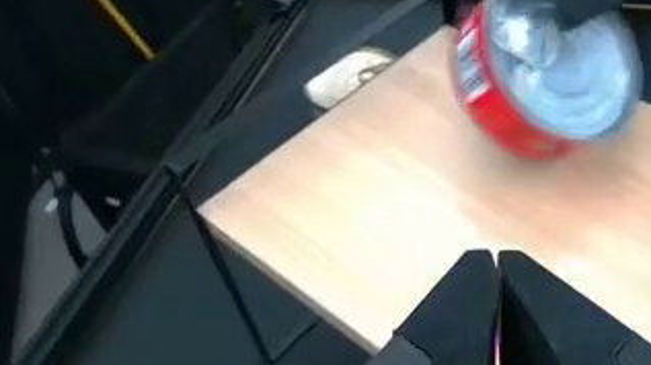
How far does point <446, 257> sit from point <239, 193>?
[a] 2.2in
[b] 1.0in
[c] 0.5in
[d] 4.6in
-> d
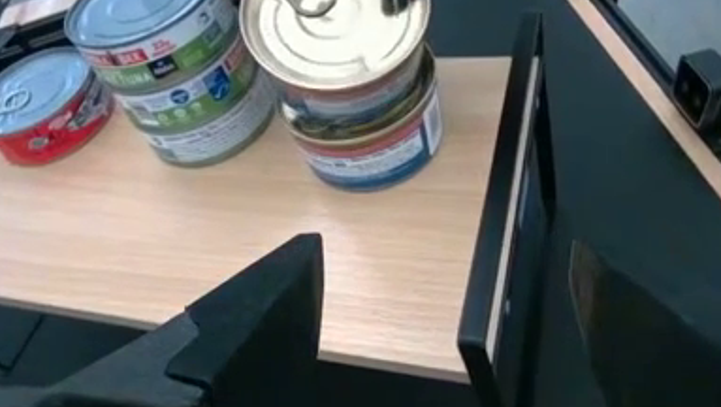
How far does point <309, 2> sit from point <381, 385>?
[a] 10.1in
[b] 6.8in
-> a
